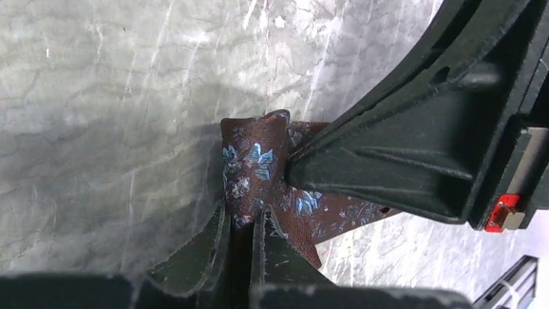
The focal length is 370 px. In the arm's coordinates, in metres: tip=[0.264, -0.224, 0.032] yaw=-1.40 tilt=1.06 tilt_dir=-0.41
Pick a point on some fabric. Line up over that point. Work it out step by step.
Fabric: pixel (258, 145)
Spot straight below the gripper: (216, 204)
Offset right in the image: about -0.003 m
Offset up in the image: about 0.027 m
Image right, in the arm's axes = (cos(yaw), sin(yaw)) = (cos(-1.40), sin(-1.40)) = (0.170, -0.985)
Image up, in the arm's axes = (-sin(yaw), cos(yaw)) = (0.985, 0.170)
Move = offset right * image right + offset up * image up = -0.003 * (0.170, -0.985) + 0.027 * (0.985, 0.170) = (0.026, 0.008) m
Goal = tip + move = (0.264, -0.224) + (0.026, 0.008) = (0.290, -0.216) m
Length of the move = sqrt(0.026^2 + 0.008^2) = 0.027 m
Already lined up (within 0.02 m)? 0.027 >= 0.02, so no
